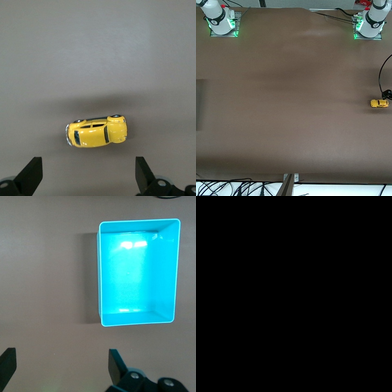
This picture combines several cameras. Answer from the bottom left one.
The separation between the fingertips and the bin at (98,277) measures 0.416 metres.
